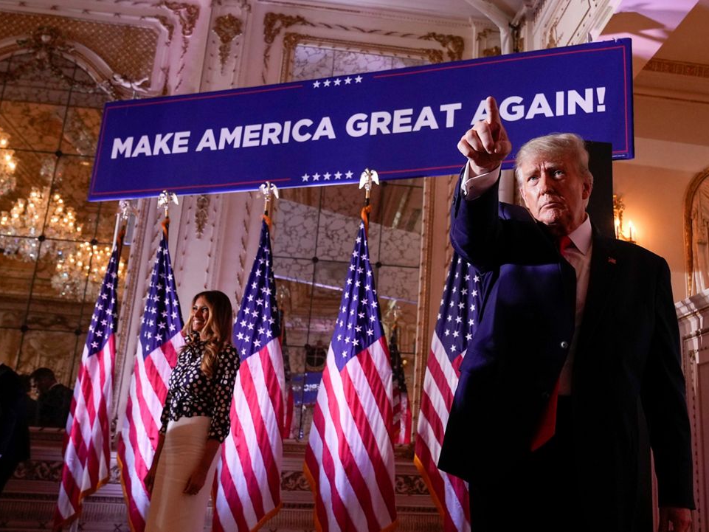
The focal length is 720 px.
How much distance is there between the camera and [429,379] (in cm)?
389

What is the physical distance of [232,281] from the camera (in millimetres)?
5271

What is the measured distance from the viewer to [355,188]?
19.1ft

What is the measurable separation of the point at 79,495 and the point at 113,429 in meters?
0.80

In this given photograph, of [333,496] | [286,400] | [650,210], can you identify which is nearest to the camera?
[333,496]

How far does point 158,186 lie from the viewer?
381cm

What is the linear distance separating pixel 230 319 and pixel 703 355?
2072 mm

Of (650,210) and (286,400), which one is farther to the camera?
(650,210)

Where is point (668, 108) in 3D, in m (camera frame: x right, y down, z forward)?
(2.69, -1.35, 6.06)

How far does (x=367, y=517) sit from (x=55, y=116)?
4.15 meters

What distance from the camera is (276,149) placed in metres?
3.65

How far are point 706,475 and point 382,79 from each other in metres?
2.29

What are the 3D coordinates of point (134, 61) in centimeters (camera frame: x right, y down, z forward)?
(-180, -167, 595)

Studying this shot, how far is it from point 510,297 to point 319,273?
4291mm

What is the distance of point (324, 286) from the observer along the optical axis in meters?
5.50

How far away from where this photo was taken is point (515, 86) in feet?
10.5

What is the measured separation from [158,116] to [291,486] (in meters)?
2.50

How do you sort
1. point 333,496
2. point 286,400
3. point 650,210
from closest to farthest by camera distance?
point 333,496
point 286,400
point 650,210

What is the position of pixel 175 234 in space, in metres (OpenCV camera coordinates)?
(-1.32, -0.23, 5.35)

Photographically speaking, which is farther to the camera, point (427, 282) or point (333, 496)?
point (427, 282)

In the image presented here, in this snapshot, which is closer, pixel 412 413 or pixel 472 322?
pixel 472 322

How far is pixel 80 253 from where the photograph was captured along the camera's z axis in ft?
18.2

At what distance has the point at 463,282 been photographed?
4008 millimetres
